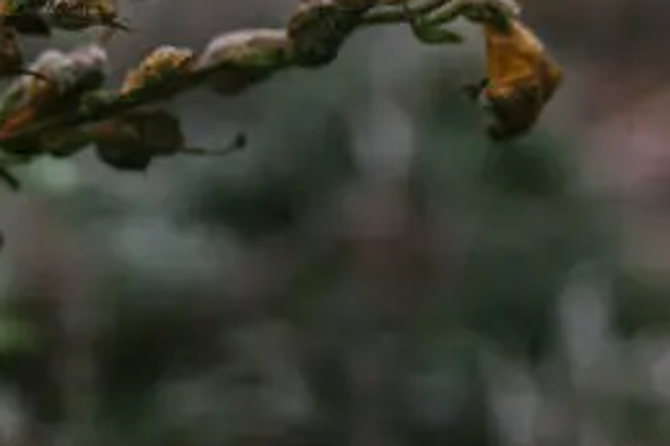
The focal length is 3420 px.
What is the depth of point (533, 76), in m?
0.41
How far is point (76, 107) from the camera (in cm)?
40.9
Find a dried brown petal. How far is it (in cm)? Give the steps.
Pixel: (518, 79)
Opposite edges: (515, 136), (518, 22)
Span in pixels = sqrt((518 - 515)^2 + (136 - 22)^2) = 114 px
Real span: about 1.4 cm
Depth = focal length * real span / span in pixels = 3420 * 1.4 / 114 = 42.0 cm
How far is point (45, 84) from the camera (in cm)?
40.6
